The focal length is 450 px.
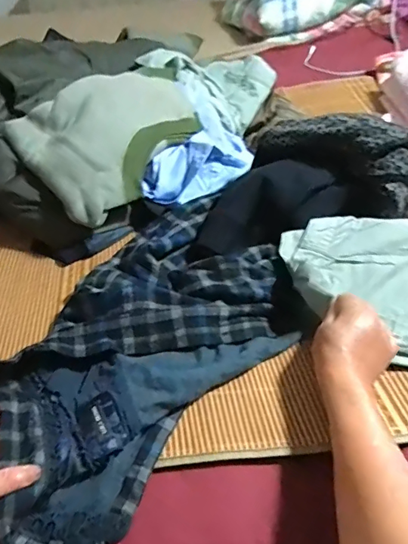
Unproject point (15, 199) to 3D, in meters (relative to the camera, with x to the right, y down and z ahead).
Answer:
(-0.308, -0.118, 0.713)

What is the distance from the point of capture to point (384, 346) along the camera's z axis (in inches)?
20.58

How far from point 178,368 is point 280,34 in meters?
1.254

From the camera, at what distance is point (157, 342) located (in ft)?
1.819

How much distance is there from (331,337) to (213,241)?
0.812 ft

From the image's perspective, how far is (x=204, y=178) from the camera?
0.786 meters

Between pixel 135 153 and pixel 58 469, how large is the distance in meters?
0.495

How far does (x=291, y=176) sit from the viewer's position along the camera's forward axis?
696 millimetres

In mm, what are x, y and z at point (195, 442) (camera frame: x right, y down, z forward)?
(-10, 185, 486)

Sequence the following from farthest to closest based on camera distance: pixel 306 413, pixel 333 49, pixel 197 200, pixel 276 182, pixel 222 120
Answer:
pixel 333 49, pixel 222 120, pixel 197 200, pixel 276 182, pixel 306 413

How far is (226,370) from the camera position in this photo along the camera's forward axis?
54.1 cm

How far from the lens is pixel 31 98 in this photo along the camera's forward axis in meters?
0.807

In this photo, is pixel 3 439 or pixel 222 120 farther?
pixel 222 120

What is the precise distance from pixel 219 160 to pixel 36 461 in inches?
22.27

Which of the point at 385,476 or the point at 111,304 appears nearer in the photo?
the point at 385,476

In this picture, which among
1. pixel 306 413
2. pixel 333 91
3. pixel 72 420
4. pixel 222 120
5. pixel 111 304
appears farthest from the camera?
pixel 333 91

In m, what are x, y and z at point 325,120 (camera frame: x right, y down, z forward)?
(0.174, -0.220, 0.689)

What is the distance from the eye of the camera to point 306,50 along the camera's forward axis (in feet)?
4.578

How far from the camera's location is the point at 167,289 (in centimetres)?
61.8

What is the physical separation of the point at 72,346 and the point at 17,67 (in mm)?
558

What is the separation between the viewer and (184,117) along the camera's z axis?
82.8 centimetres

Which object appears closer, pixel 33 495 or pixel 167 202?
pixel 33 495

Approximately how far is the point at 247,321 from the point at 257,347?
0.040 meters
